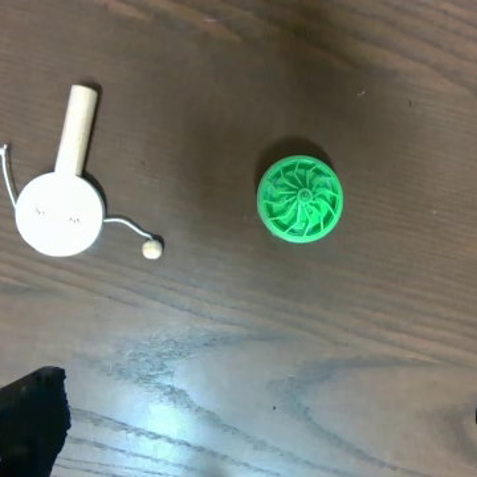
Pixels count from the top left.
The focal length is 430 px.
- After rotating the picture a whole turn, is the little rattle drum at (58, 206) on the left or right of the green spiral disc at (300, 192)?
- left
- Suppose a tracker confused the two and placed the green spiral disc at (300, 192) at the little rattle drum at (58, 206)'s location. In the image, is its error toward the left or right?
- left
